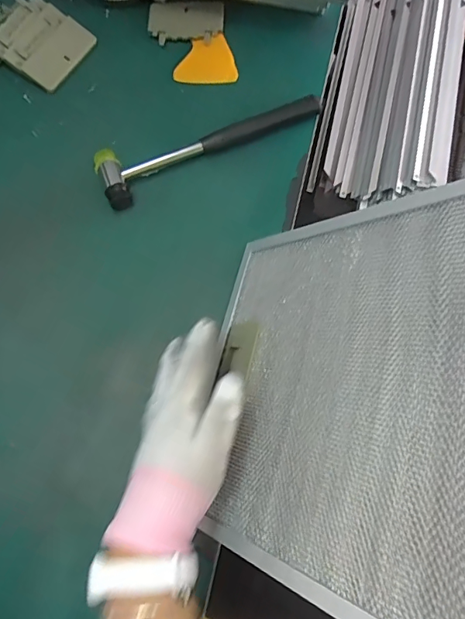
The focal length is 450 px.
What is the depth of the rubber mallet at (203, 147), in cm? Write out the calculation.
Edges: (106, 198), (315, 96)
Real size ≈ 24.7 cm
Size in pixels = sqrt((315 - 106)^2 + (198 - 96)^2) = 233 px
Distance from the camera = focal length * real size / size in pixels = 450 * 24.7 / 233 = 47.7 cm
